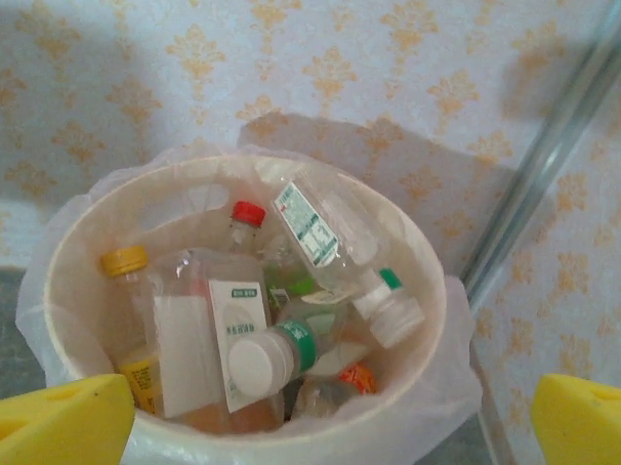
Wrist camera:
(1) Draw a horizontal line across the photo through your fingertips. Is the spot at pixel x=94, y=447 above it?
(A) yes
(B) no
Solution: (B)
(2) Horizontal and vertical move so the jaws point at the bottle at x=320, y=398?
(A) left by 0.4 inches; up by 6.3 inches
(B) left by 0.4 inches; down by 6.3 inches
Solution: (B)
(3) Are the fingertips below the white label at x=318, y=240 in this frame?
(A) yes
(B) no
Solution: (A)
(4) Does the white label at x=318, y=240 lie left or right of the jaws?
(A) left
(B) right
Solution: (A)
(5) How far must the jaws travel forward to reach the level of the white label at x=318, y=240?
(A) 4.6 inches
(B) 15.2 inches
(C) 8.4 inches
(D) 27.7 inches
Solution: (C)
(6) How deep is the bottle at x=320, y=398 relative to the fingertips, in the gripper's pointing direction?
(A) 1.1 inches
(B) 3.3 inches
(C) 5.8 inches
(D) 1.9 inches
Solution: (C)
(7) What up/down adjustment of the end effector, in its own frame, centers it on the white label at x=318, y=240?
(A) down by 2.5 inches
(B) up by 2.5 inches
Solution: (A)
